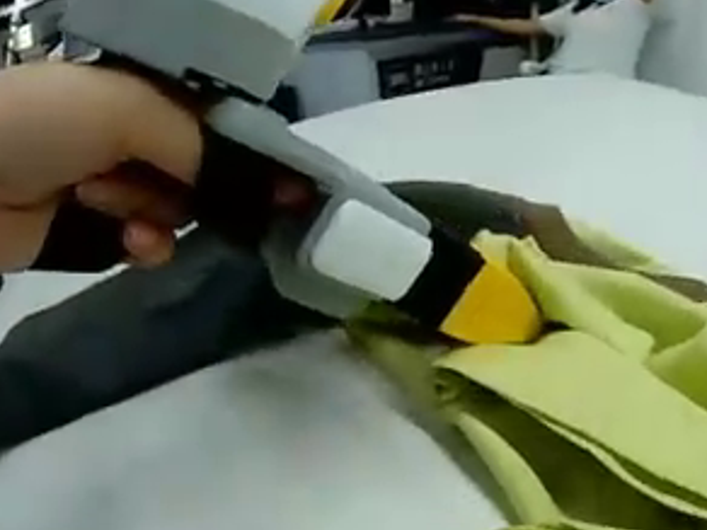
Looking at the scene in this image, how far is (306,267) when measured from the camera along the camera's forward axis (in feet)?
0.422

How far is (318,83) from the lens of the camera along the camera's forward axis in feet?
7.429

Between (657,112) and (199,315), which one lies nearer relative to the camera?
(199,315)

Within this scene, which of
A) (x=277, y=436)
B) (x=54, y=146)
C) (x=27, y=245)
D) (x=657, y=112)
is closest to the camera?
(x=54, y=146)

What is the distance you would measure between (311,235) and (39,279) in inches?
12.55

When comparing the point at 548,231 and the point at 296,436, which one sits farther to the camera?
the point at 548,231

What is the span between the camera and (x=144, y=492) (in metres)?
0.156

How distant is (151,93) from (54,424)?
0.529 ft

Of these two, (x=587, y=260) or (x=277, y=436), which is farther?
(x=587, y=260)

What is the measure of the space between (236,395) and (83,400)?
78 mm

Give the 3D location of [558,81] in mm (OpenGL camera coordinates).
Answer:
(335, 337, -802)

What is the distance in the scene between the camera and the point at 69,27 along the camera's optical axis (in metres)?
0.102

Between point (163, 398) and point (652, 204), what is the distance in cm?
32.6

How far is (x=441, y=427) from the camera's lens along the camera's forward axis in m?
0.162

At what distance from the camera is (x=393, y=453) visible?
0.155 metres

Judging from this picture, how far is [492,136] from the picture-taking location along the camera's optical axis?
18.47 inches

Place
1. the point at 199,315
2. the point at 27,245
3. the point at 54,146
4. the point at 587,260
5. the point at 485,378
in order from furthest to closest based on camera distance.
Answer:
the point at 199,315 > the point at 587,260 > the point at 485,378 > the point at 27,245 > the point at 54,146

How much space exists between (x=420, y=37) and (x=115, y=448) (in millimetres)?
2150

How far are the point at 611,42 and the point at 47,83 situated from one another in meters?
2.251

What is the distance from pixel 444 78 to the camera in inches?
84.75

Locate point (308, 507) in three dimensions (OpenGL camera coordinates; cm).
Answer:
(-1.5, -7.2, -14.2)

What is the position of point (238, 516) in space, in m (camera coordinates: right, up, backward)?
(-0.038, -0.076, -0.142)

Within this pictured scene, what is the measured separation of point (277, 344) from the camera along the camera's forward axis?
21.9cm
